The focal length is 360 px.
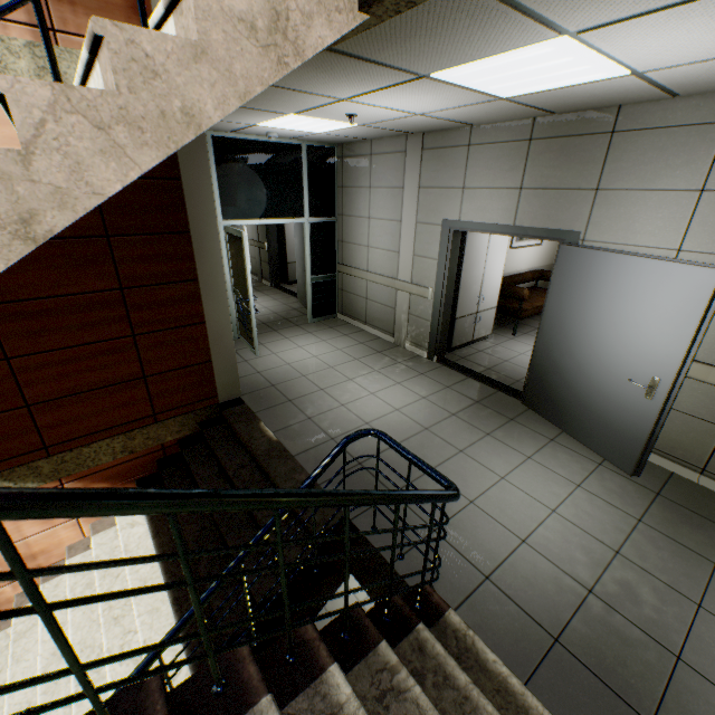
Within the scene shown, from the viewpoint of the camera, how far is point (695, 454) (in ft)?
11.4

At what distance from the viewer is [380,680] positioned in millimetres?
1622

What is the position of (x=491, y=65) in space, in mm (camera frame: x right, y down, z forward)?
(864, -1890, 2312)

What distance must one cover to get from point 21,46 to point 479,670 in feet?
16.9

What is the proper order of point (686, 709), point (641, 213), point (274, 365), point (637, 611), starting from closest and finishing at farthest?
point (686, 709)
point (637, 611)
point (641, 213)
point (274, 365)

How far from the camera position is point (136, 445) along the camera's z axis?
13.7 feet

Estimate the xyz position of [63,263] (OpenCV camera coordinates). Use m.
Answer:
(-2.67, -0.86, 3.24)

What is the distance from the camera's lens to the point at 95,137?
112cm

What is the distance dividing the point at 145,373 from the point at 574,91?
4837 mm

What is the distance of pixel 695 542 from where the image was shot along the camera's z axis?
2908mm

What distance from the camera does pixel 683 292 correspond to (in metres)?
2.92

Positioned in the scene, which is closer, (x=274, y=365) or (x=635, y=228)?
(x=635, y=228)

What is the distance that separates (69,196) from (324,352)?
5068 mm

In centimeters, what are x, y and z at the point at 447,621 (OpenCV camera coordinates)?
(55, 161, 217)

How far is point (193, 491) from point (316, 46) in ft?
5.50

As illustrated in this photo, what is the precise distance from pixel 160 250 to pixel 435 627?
3.99 m

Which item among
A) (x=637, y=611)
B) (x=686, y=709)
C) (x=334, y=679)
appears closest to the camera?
(x=334, y=679)

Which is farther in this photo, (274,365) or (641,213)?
(274,365)

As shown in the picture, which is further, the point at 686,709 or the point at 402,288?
the point at 402,288

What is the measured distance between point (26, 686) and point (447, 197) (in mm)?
5494

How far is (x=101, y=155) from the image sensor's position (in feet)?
3.73

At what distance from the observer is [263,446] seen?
12.8 feet

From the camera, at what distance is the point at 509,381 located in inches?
210
